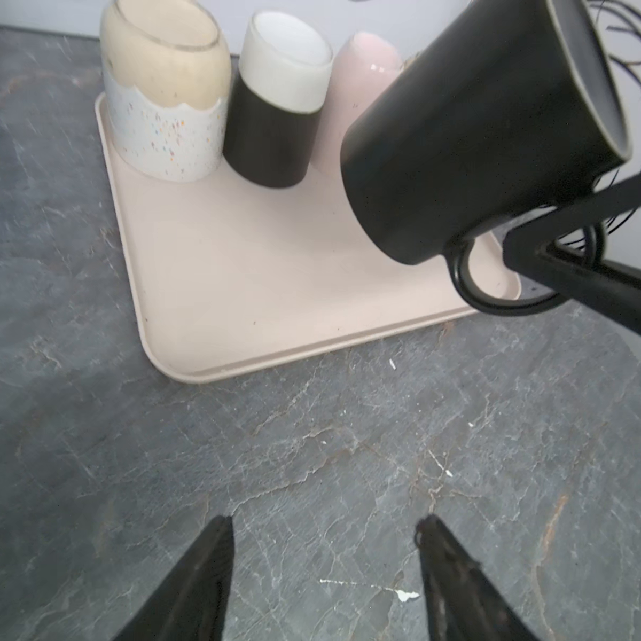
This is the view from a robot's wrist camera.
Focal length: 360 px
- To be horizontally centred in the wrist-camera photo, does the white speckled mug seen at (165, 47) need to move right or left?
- Right.
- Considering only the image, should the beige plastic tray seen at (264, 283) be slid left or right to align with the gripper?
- Right.
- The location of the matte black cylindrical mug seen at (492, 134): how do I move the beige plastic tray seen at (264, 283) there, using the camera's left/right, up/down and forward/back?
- Right: 4.4 in, up: 1.3 in and back: 6.3 in.
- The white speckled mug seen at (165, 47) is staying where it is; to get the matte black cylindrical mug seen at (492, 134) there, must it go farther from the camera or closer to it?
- Farther.
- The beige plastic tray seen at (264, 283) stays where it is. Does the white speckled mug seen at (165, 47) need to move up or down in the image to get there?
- Down.
